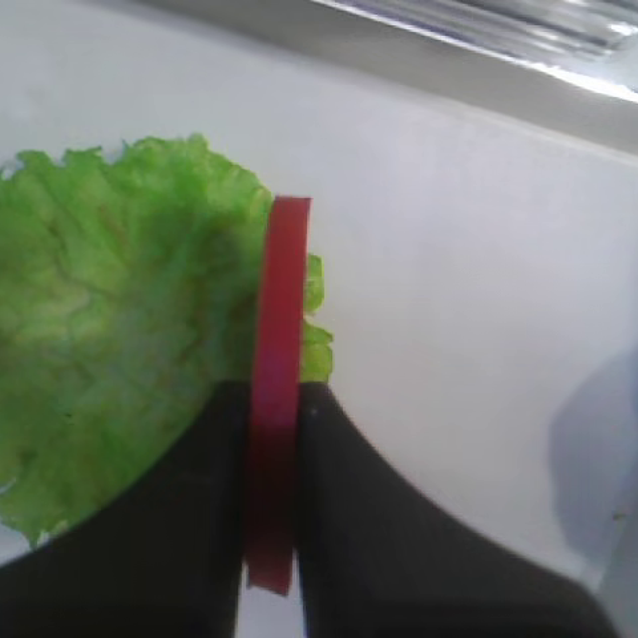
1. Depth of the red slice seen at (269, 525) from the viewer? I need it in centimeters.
10.7
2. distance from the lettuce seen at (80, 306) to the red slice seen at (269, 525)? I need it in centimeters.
10.4
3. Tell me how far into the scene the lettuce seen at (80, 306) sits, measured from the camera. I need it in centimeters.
18.8
